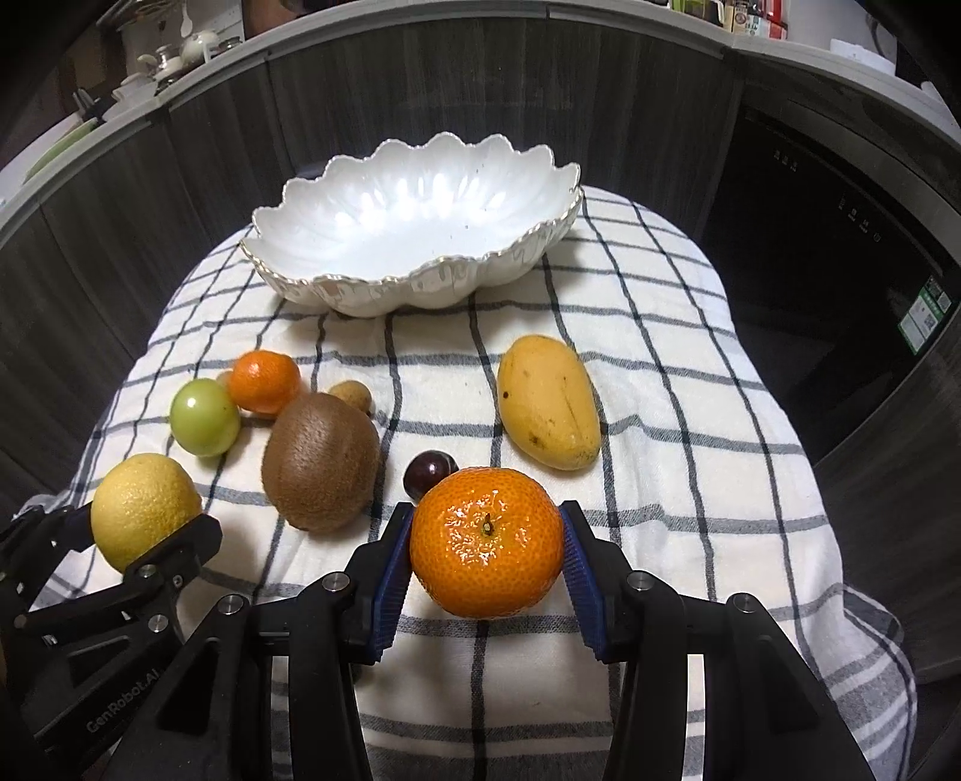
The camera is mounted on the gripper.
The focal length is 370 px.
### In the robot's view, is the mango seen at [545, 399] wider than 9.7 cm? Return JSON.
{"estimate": false}

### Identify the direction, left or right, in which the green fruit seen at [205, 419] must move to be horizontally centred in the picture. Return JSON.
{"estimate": "right"}

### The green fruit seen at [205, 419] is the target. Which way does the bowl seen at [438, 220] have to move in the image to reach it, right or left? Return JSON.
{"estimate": "left"}

